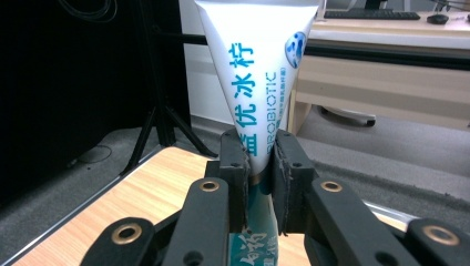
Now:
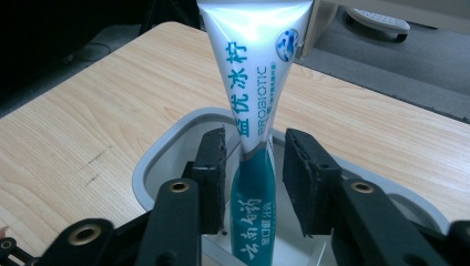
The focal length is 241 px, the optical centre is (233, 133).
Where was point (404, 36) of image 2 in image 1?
[372, 121]
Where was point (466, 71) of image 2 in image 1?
[433, 148]
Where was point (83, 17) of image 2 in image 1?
[91, 126]
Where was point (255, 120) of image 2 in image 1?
moved
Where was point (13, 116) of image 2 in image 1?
[36, 251]
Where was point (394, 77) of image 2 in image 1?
[372, 158]
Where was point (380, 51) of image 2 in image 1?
[356, 135]
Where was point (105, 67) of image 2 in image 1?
[117, 194]
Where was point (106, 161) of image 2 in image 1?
out of view
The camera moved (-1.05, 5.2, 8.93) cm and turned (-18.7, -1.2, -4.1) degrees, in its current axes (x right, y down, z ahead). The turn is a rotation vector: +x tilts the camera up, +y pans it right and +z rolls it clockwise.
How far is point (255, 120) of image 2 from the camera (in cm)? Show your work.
In image 1: it moved, so can't triangulate
Depth by eye ≈ 8.1 cm
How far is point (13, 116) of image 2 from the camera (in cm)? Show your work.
In image 1: (36, 251)
Lens distortion: small
Corrected for the turn = (36, 251) rotated by (18.7, 1.2, 4.1) degrees = (56, 151)
Parallax in x = 56 - 13 = 43 px
Pixels from centre = 56 - 233 = -177 px
Depth = (focal length · move right - pixels from centre · move ahead) / parallax = (241 · (-1.05) - (-177) · 8.93) / 43 = (-253.05 - (-1580.61)) / 43 = 1327.56 / 43 = 30.9 cm
